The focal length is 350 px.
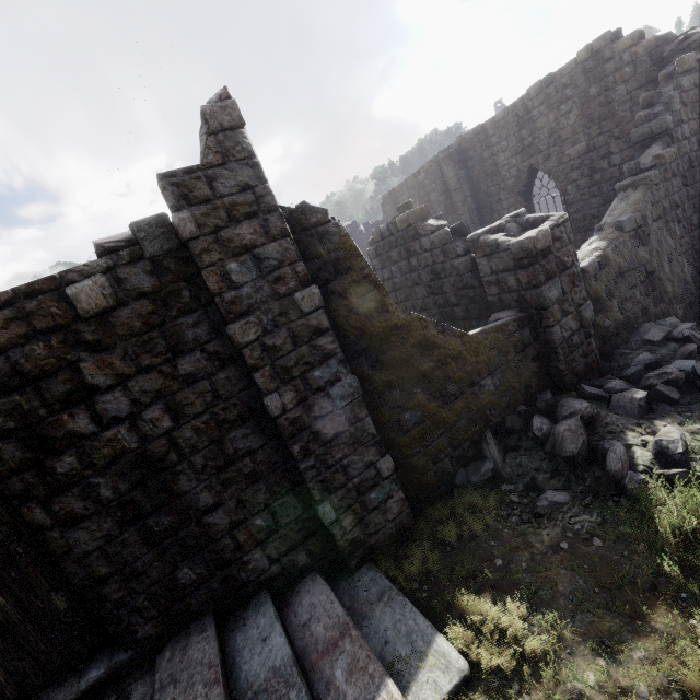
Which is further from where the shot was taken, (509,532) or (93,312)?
(509,532)

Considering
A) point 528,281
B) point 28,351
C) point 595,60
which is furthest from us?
point 595,60

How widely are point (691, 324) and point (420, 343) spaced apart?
23.6 ft

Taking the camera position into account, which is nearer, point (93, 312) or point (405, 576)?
point (93, 312)

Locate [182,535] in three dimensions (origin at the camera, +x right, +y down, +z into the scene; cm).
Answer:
(-222, 246, 464)

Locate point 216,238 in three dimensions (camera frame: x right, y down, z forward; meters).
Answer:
(-1.68, -1.39, 4.39)

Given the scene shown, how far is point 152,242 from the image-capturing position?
170 inches

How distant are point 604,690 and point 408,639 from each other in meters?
1.88

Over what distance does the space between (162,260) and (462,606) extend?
565 centimetres

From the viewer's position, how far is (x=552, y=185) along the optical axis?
168ft

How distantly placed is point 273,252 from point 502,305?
5.34 meters

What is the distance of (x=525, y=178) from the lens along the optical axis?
16.1m

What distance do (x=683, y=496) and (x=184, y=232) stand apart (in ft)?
22.2

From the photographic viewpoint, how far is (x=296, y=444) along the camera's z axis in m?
4.90

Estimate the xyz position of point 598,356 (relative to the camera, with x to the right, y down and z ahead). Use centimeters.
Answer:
(552, 13, 777)

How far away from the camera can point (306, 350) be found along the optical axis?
16.2ft

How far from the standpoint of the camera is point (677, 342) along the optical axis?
311 inches

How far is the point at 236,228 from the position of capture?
450 cm

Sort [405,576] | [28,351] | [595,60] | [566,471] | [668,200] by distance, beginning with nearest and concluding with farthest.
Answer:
1. [28,351]
2. [405,576]
3. [566,471]
4. [668,200]
5. [595,60]

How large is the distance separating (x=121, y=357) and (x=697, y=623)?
21.8ft

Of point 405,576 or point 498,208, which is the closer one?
point 405,576

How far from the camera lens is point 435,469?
634cm

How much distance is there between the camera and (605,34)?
11.7 meters
